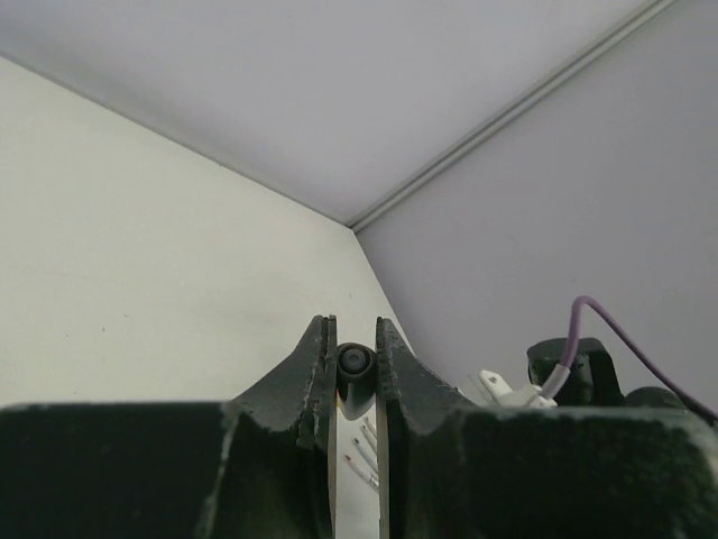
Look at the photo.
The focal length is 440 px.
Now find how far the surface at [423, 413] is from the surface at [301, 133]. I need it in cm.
71 cm
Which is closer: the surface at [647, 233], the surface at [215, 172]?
the surface at [215, 172]
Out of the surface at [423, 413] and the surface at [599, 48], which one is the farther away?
the surface at [599, 48]
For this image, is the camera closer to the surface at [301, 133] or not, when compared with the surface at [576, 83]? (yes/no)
yes
